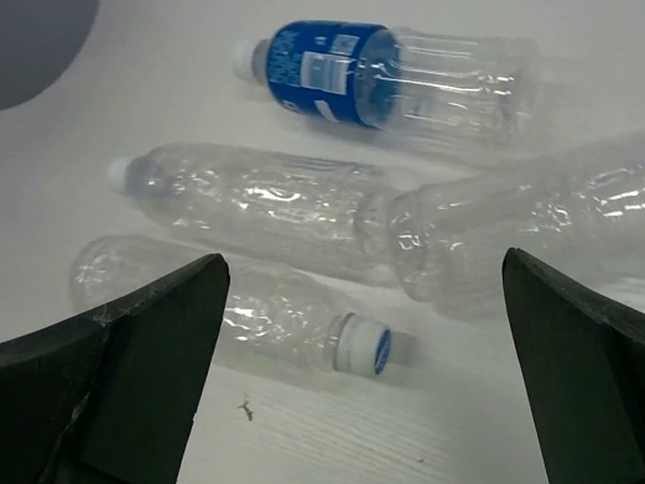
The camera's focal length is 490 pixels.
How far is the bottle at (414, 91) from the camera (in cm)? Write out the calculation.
True span ≈ 20.5 cm
Opposite edges: (237, 75), (533, 103)
Span in pixels = √((533 - 237)² + (103 - 75)²) = 297 px
Depth = focal length · true span / span in pixels = 490 · 20.5 / 297 = 33.8 cm
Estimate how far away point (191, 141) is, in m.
0.393
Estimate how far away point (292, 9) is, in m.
0.401
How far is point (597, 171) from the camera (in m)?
0.282
